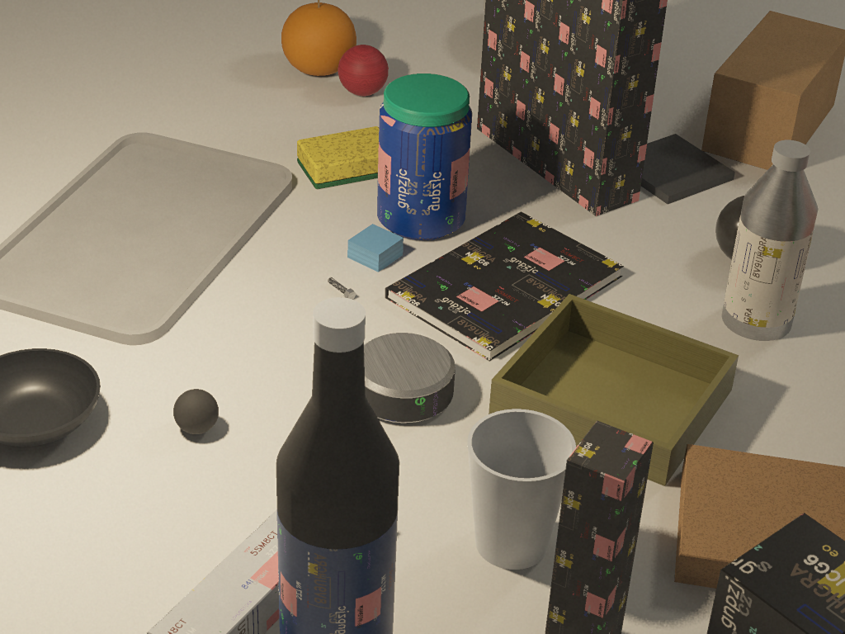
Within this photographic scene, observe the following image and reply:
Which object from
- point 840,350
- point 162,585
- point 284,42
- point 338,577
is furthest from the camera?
point 284,42

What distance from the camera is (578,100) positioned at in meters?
1.503

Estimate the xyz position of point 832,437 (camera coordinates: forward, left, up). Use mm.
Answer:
(1284, -337, -99)

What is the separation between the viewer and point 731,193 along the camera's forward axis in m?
1.584

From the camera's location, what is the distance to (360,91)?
1.695 m

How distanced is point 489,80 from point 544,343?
392 mm

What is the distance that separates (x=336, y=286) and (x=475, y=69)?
0.462 meters

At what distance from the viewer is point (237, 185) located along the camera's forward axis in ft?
5.099

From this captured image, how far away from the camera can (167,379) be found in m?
1.310

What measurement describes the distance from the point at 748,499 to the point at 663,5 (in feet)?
1.631

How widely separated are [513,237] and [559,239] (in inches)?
1.73

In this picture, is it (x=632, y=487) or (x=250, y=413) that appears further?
(x=250, y=413)

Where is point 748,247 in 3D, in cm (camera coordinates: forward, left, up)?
(134.1, -28.1, 6.0)

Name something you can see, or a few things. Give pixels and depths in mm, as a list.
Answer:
- block (375, 248): 1445 mm
- tile (680, 169): 1599 mm

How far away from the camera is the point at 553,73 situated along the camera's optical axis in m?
1.523

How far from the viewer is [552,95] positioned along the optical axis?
1535 millimetres

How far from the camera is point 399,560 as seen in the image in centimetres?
115.2

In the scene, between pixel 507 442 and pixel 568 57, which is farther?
pixel 568 57
